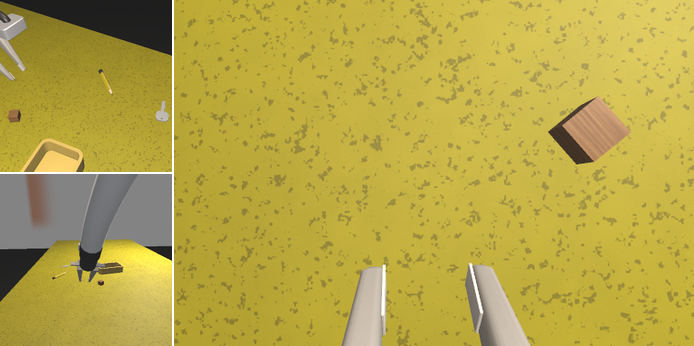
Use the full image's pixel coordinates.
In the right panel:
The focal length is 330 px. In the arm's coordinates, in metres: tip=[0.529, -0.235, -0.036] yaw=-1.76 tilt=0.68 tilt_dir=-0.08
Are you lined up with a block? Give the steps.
Block: at (589, 131)
Spot straight below the gripper: (426, 248)
Error right in the picture ≈ 0.070 m
Error up in the picture ≈ 0.053 m
Picture right, in the arm's axes = (cos(yaw), sin(yaw)) = (cos(-1.76), sin(-1.76)) = (-0.188, -0.982)
Picture up, in the arm's axes = (-sin(yaw), cos(yaw)) = (0.982, -0.188)
Move = error right × picture right + error up × picture up = 0.070 × (-0.188, -0.982) + 0.053 × (0.982, -0.188) = (0.039, -0.079) m
New position = tip + move = (0.529, -0.235) + (0.039, -0.079) = (0.568, -0.314) m
Length of the move = √(0.039² + (-0.079)²) = 0.088 m
Lined up (within 0.02 m)? 0.088 ≥ 0.02, so no
